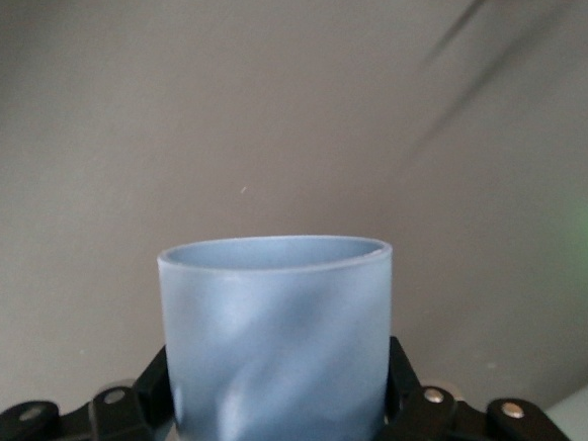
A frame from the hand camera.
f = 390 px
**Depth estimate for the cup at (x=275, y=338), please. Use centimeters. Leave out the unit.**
9.7

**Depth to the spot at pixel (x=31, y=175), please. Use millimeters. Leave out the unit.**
546

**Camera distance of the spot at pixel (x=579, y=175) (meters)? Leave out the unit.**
0.519

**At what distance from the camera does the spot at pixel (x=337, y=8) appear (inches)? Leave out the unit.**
17.5

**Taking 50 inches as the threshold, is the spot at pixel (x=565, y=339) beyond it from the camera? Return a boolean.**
False

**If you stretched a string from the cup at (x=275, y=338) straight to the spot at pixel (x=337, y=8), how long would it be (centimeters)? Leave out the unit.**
44.5

